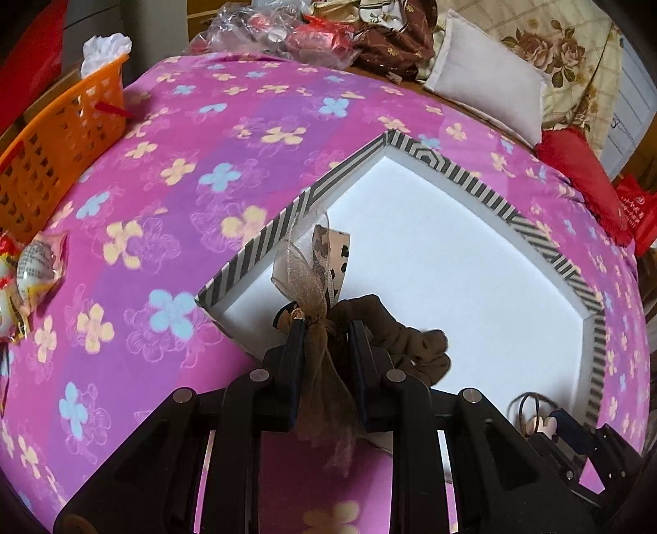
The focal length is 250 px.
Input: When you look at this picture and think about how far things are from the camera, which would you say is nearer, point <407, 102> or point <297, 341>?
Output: Point <297, 341>.
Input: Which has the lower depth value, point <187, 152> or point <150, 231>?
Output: Point <150, 231>.
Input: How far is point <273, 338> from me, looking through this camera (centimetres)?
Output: 15 cm.
